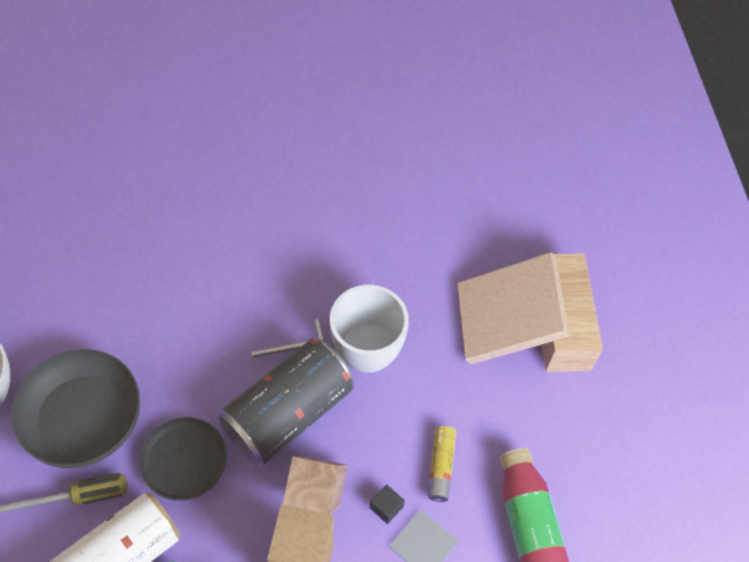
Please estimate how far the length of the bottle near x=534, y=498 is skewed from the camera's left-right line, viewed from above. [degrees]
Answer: 79°
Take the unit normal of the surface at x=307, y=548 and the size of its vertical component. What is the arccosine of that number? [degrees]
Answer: 0°
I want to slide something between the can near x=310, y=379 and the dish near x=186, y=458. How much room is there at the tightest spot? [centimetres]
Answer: 0.5 cm
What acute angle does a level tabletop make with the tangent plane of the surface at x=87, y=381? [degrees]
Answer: 3°
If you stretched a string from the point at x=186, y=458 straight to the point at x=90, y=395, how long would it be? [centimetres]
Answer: 11.8 cm
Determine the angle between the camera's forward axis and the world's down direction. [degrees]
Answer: 31°
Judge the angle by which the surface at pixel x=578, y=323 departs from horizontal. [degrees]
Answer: 0°
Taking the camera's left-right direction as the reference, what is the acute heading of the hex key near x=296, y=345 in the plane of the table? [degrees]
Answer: 13°
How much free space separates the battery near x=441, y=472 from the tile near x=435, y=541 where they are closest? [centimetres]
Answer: 1.2 cm
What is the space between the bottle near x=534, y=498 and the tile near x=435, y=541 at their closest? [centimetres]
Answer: 5.0 cm
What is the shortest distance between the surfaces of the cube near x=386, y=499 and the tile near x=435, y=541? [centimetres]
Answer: 1.3 cm
